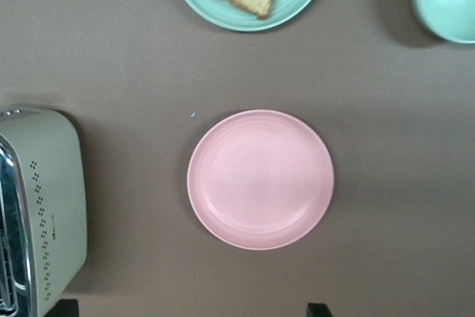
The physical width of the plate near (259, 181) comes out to 20.2 cm.
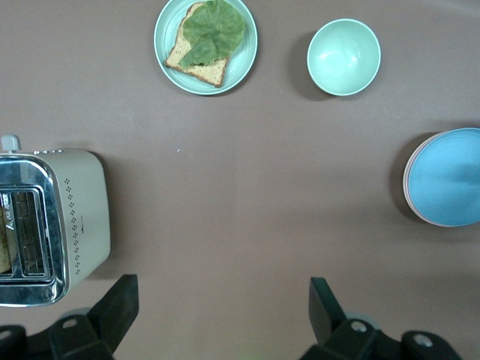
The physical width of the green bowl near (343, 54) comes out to 13.4 cm.
